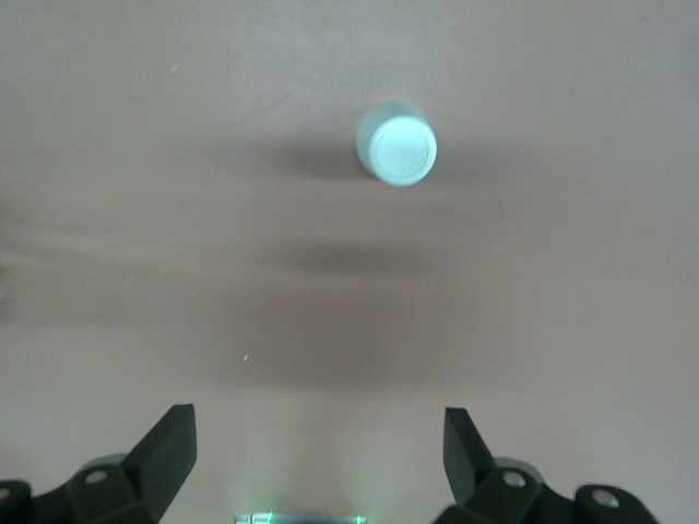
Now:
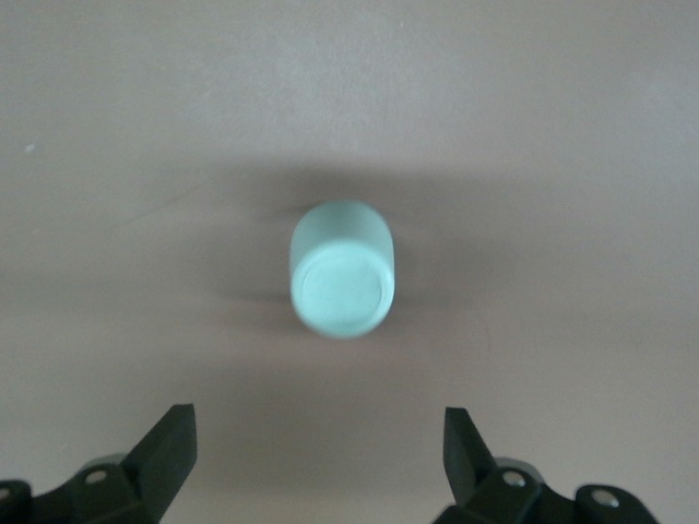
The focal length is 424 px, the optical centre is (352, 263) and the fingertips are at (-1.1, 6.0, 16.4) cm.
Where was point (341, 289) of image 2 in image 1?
[401, 148]
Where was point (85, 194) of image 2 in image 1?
[211, 102]
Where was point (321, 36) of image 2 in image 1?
out of view
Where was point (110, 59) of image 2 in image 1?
out of view
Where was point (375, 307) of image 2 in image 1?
[424, 161]
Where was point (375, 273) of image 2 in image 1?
[424, 139]
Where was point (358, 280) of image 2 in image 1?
[413, 143]
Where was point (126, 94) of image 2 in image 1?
[241, 25]
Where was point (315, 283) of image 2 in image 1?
[383, 144]
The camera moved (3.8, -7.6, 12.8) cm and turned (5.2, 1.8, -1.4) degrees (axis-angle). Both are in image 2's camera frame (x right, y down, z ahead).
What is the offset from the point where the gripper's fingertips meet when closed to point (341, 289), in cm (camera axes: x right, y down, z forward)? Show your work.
Same point in image 1: (401, 148)
Lens distortion: small
Without the rotation = (401, 148) rotated by (-5.2, -1.8, 1.4) degrees = (389, 190)
Parallax in y = 190 - 289 = -99 px
Pixels from centre = 190 - 263 = -73 px
Depth = (focal length · move down - pixels from centre · move ahead) / parallax = (424 · (-7.6) - (-73) · 12.8) / (-99) = (-3222.4 - (-934.4)) / (-99) = -2288 / (-99) = 23.1 cm
Right of the camera = (x - centre x) · depth / focal length = (341 - 352) · 23.1 / 424 = -0.6 cm
Down from the camera = (y - centre y) · depth / focal length = (289 - 263) · 23.1 / 424 = 1.4 cm
Offset = (right, down, depth) - fingertips = (-0.6, 1.4, 23.1) - (-1.1, 6.0, 16.4) = (0.5, -4.6, 6.7) cm
Between the fingers? no
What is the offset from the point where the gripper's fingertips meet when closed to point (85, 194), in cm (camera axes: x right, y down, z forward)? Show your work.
Same point in image 1: (211, 102)
Lens distortion: small
Without the rotation = (211, 102) rotated by (-5.2, -1.8, 1.4) degrees = (204, 140)
Parallax in x = 204 - 85 = 119 px
Pixels from centre = 204 - 352 = -148 px
Depth = (focal length · move right - pixels from centre · move ahead) / parallax = (424 · 3.8 - (-148) · 12.8) / 119 = (1611.2 - (-1894.4)) / 119 = 3505.6 / 119 = 29.5 cm
Right of the camera ≈ -18.8 cm
Down from the camera ≈ -4.8 cm
Offset = (right, down, depth) - fingertips = (-18.8, -4.8, 29.5) - (-1.1, 6.0, 16.4) = (-17.7, -10.8, 13.1) cm
Between the fingers? no
